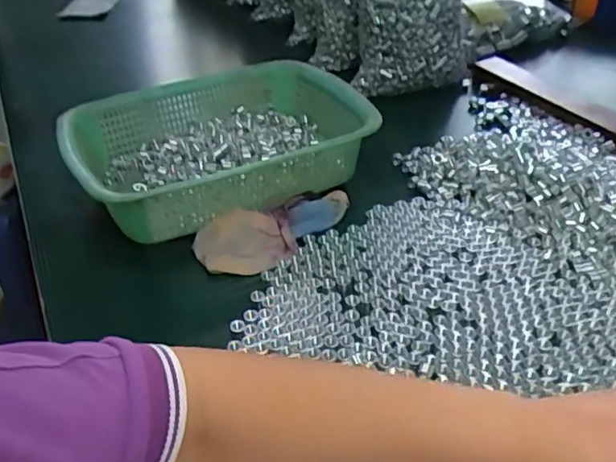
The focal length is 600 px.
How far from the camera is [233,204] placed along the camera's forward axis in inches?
23.22

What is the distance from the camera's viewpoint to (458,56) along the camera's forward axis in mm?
793

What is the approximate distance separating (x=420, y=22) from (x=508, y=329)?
417 mm

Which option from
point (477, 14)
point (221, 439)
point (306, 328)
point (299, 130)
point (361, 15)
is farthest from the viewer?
point (477, 14)

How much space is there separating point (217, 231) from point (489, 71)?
0.46 meters

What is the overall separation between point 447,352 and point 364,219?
18.2 cm

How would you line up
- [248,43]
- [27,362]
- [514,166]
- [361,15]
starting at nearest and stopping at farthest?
[27,362] → [514,166] → [361,15] → [248,43]

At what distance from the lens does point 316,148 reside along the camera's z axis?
1.872 feet

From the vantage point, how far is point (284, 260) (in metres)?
0.55

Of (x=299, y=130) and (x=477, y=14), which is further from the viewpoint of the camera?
(x=477, y=14)

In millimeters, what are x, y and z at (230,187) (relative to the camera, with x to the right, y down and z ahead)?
(-74, -42, 575)

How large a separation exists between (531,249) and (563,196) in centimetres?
6.7

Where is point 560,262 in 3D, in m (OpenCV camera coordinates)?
(0.224, 0.028, 0.531)

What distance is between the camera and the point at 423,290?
51.3 centimetres

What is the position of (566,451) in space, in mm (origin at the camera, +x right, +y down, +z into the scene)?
(141, 121, 327)

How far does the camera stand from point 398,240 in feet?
1.86

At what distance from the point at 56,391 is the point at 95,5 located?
1135 mm

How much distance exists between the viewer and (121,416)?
277mm

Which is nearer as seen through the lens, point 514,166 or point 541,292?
point 541,292

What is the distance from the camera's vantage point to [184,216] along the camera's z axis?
1.892 feet

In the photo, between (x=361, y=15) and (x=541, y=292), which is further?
(x=361, y=15)

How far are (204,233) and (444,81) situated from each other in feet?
1.41

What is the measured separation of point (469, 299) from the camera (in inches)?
19.73
